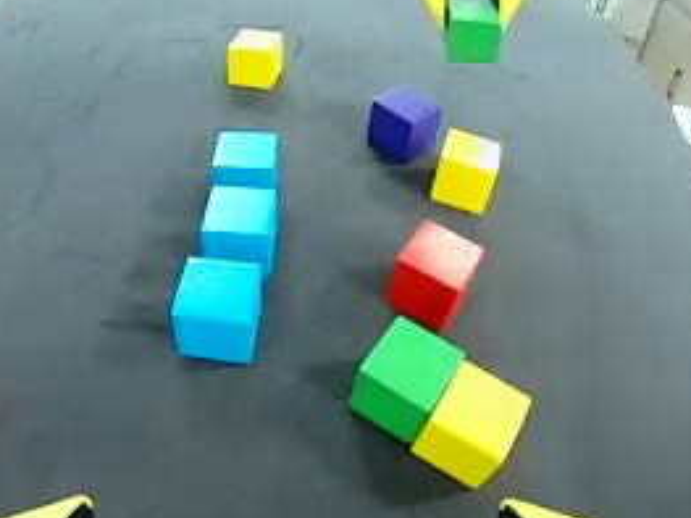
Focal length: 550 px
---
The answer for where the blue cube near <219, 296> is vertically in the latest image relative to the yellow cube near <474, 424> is up.
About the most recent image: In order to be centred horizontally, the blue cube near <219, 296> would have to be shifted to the right.
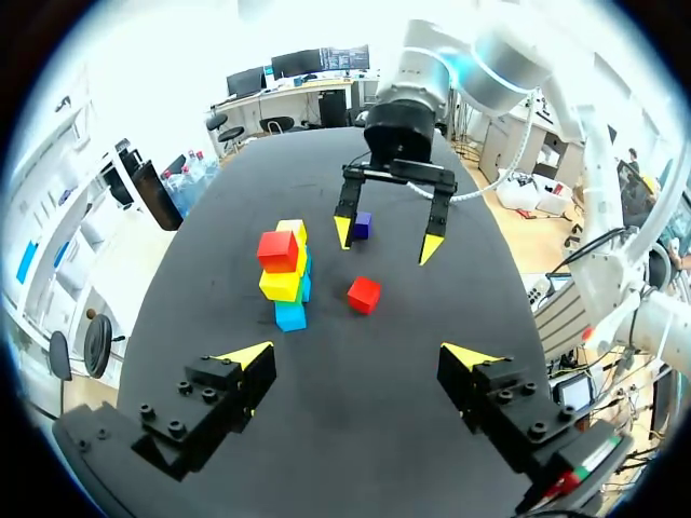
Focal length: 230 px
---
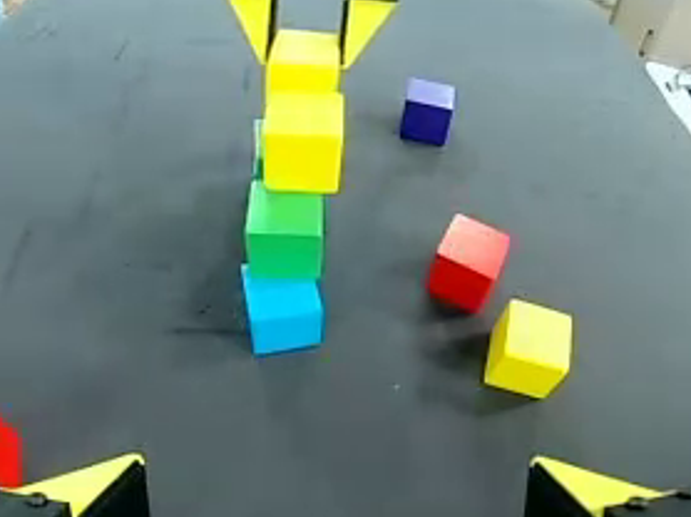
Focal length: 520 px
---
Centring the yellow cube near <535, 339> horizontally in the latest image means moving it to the left.
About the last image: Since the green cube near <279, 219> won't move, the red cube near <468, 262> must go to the left in the image to meet it.
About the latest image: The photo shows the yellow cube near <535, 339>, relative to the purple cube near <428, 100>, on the right.
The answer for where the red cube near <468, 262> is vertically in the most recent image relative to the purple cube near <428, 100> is down.
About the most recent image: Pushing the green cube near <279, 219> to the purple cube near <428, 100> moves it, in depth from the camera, farther
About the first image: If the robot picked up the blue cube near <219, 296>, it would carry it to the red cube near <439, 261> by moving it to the right in the frame.
